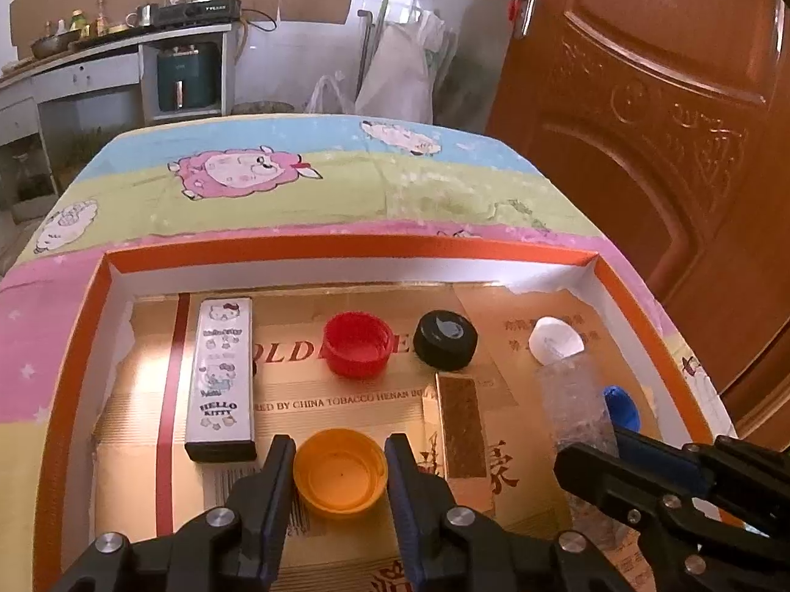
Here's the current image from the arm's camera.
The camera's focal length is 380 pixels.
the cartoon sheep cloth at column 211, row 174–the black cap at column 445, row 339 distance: 24.1 centimeters.
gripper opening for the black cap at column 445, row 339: 2.9 centimeters.
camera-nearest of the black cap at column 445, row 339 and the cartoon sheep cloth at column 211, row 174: The black cap.
